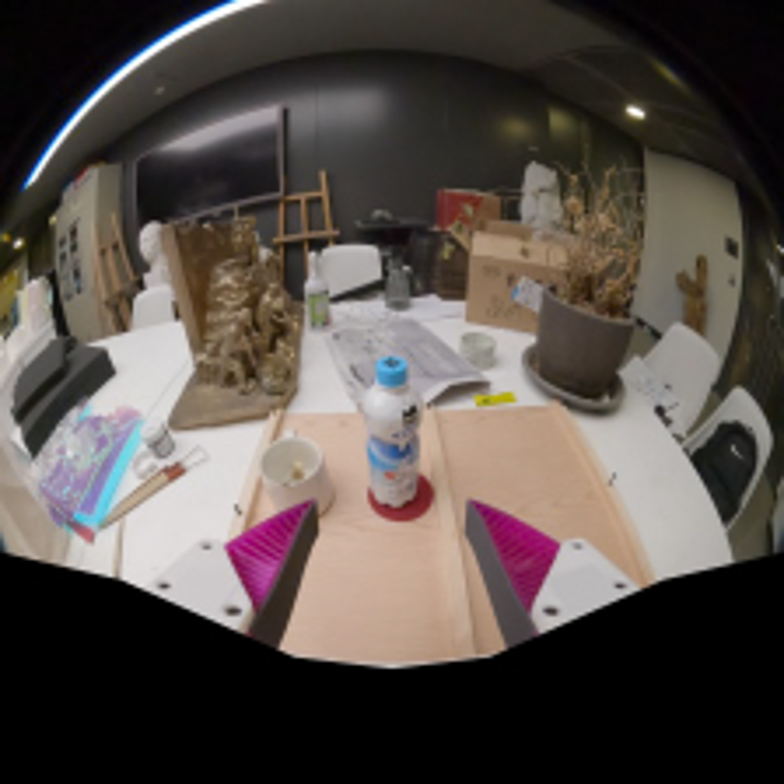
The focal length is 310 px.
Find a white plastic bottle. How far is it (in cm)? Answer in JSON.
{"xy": [390, 407], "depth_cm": 29.4}
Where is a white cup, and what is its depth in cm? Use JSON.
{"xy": [292, 470], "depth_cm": 42.3}
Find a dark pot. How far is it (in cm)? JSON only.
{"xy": [582, 351], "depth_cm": 50.3}
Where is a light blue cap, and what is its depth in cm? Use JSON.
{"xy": [390, 372], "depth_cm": 28.5}
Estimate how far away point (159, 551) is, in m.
0.293
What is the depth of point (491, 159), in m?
1.886
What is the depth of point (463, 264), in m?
1.843
